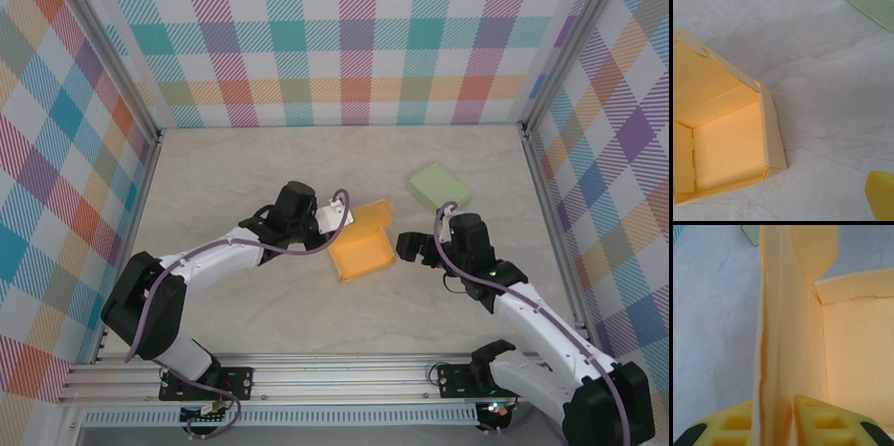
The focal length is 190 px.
Can you tell me which is farther away, the point at [795, 126] or the point at [702, 157]?
point at [702, 157]
Can you tell me which is farther away, the box at [728, 149] or the point at [788, 183]?
box at [728, 149]
Can you tell me which is farther away, the point at [696, 16] or the point at [786, 12]?
point at [696, 16]
So how far away from us is the point at [824, 123] in this picture, in cm?
22.5
Find the distance between the box at [728, 149] and the point at [702, 157]. Measure in cm.
4.7
What depth would a depth sensor at the camera report for the point at [814, 84], in cm?
24.4
